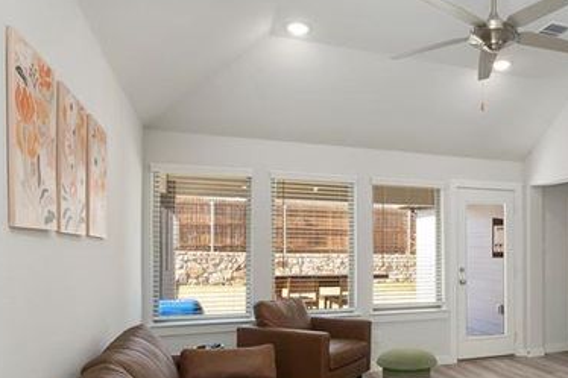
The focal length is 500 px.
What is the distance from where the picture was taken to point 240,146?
5.44 metres

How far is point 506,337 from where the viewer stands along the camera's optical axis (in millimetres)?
5548

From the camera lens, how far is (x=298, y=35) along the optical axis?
424 cm

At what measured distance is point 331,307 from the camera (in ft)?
17.8

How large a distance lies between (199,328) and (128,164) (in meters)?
1.78

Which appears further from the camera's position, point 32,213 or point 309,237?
point 309,237

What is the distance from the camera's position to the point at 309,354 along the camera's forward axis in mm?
4045

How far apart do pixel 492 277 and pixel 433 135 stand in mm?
1912

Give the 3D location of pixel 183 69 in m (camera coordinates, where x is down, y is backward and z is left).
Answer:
(-0.86, -4.12, 0.66)

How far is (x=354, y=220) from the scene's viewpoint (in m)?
5.54

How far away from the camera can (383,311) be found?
18.0 feet

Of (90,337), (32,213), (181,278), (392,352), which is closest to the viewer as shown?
(32,213)

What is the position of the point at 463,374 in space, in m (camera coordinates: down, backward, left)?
(2.00, -4.87, -1.96)

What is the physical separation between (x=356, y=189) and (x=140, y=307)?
2473 mm

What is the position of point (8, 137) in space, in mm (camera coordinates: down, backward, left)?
(-140, -1830, 814)

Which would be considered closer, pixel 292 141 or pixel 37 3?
pixel 37 3

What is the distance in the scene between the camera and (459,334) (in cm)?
551

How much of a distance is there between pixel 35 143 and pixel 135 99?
8.23 feet

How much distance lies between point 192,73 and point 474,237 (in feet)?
11.9

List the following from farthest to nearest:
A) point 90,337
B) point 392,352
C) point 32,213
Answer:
point 392,352 > point 90,337 > point 32,213

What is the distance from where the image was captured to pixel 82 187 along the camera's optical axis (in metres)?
2.72

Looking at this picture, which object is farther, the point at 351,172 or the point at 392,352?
the point at 351,172

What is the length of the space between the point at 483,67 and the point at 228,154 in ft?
9.48
